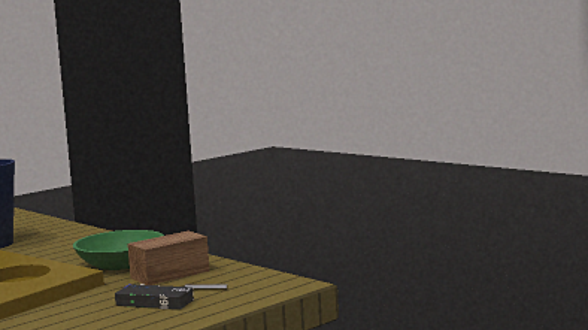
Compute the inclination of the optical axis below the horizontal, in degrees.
9
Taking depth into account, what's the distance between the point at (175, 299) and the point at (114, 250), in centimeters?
18.5
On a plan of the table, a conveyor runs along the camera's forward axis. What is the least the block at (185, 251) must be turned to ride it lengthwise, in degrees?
54
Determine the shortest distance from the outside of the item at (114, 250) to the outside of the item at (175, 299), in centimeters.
6.5
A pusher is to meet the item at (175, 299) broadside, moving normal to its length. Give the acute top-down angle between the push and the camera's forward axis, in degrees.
18
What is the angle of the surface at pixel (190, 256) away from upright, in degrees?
0
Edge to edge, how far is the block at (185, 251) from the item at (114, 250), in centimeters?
0.7
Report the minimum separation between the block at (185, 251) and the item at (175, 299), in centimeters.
3.1
